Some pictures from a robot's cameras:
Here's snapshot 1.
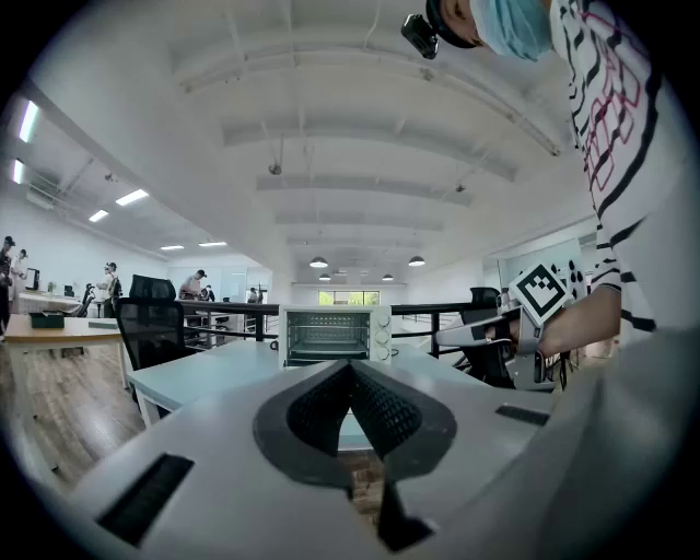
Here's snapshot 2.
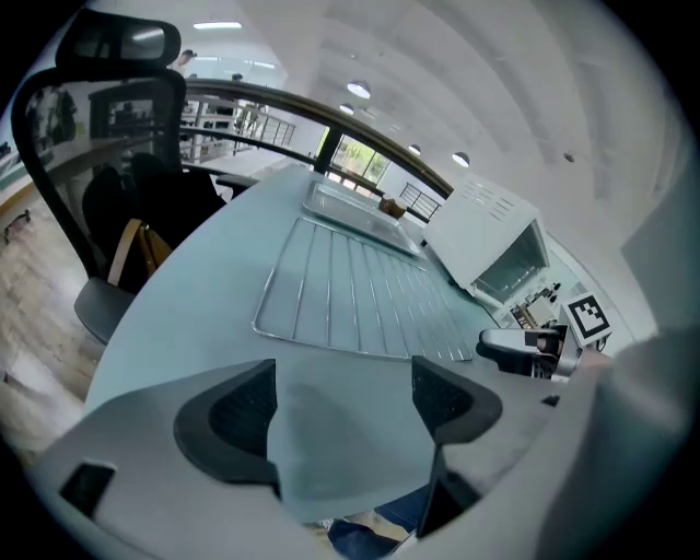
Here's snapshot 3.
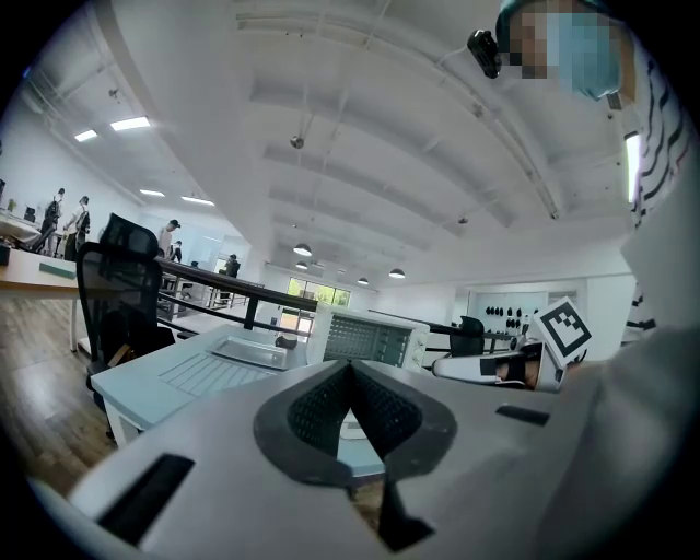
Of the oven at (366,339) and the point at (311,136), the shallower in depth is the oven at (366,339).
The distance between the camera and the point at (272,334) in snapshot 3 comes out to 93 centimeters.
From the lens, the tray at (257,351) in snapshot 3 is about 61 centimeters away.
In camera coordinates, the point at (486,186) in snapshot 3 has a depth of 238 centimeters.
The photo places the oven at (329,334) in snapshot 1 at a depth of 82 centimeters.
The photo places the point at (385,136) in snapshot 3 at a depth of 206 centimeters.
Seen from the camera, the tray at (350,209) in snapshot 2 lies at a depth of 41 centimeters.
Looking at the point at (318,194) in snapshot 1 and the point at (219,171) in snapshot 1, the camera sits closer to the point at (219,171) in snapshot 1.
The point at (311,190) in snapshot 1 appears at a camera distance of 355 centimeters.
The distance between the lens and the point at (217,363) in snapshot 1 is 57 centimeters.
